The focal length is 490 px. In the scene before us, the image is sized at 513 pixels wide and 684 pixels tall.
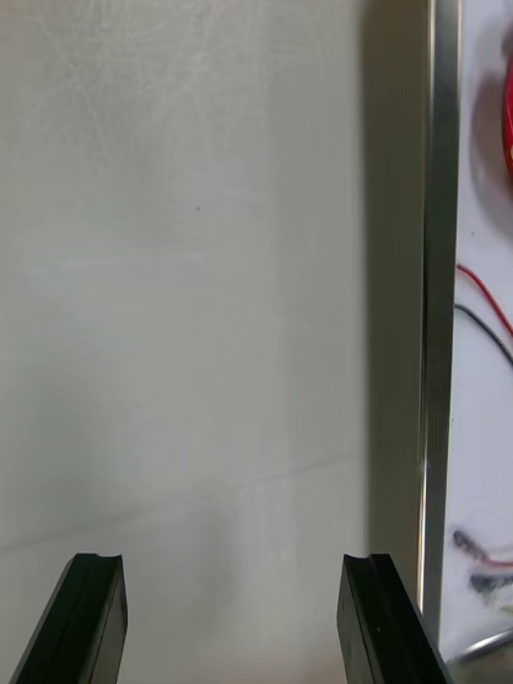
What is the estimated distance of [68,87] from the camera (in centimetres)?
14.1

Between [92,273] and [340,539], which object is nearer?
[92,273]

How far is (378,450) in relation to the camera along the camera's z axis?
211mm

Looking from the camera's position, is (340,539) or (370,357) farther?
(340,539)

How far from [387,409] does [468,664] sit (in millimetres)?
166

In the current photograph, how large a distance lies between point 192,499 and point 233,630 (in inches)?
2.68

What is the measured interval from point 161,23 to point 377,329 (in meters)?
0.13

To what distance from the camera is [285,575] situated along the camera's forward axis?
214 mm

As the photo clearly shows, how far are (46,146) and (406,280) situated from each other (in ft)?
0.45

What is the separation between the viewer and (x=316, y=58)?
0.530 ft

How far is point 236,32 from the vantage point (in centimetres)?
15.2

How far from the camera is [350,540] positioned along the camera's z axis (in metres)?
0.22

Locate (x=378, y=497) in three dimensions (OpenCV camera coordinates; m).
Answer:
(0.054, 0.069, 0.218)

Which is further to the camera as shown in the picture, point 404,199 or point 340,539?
point 340,539

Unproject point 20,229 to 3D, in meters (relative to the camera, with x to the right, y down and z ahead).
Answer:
(-0.074, -0.035, 0.147)

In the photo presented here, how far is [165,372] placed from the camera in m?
0.17

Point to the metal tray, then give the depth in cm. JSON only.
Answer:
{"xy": [442, 249], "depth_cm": 18.3}

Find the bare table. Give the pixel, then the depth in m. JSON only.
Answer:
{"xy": [172, 249], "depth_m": 0.163}

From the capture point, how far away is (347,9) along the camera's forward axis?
16.1 cm
